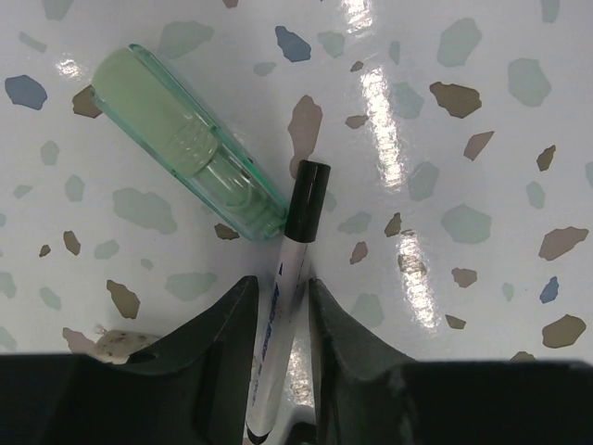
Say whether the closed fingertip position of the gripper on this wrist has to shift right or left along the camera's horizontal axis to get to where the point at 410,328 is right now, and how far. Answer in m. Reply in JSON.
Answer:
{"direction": "right", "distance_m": 0.055}

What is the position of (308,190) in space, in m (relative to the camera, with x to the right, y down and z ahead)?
(0.002, -0.013, 0.137)

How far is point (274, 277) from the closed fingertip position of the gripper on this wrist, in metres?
0.006

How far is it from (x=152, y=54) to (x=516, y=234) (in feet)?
0.527

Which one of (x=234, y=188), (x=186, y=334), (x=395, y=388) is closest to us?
(x=395, y=388)

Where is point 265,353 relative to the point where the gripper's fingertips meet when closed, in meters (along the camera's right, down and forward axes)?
(-0.007, 0.029, 0.002)

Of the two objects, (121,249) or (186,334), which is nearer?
(186,334)

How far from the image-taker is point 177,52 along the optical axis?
0.135 meters

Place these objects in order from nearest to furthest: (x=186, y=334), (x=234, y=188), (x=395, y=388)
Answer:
(x=395, y=388), (x=186, y=334), (x=234, y=188)

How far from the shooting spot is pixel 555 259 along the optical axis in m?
0.150

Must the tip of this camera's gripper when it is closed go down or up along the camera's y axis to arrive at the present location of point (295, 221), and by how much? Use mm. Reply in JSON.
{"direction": "up", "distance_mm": 26}

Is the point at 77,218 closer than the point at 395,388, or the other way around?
the point at 395,388

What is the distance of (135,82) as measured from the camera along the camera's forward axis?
124mm

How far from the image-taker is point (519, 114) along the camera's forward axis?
0.139 m

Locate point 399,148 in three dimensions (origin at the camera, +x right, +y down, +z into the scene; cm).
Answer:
(3.8, -3.0, 14.2)

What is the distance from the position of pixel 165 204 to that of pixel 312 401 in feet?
0.355

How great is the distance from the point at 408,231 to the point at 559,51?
88 millimetres

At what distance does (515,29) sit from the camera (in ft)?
0.437

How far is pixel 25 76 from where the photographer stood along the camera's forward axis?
13.7 cm

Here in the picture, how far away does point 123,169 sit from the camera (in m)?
0.143

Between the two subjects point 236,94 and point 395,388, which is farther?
point 236,94

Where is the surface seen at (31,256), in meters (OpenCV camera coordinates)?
(-0.114, 0.013, 0.150)

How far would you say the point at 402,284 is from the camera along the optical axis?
0.152 meters

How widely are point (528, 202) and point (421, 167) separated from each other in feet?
0.154

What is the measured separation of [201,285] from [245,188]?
0.048 meters

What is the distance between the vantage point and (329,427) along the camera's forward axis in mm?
71

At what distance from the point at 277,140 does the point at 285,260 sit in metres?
0.047
